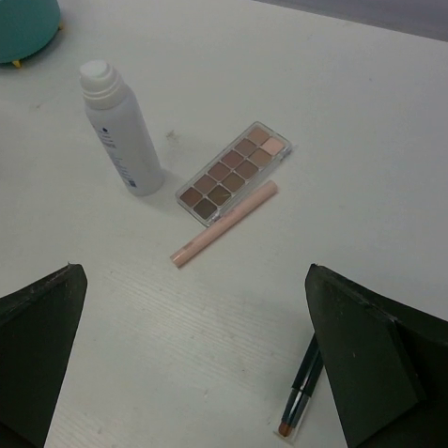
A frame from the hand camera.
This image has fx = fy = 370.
the white cap width across: 31 millimetres
the pinkish-brown palette maximum length: 133 millimetres
the white bottle_width: 41 millimetres
distance camera to the white bottle: 290 millimetres
the pinkish-brown palette camera range: 390 millimetres
direct distance the pinkish-brown palette at (230, 176)–the white bottle at (114, 112): 148 millimetres
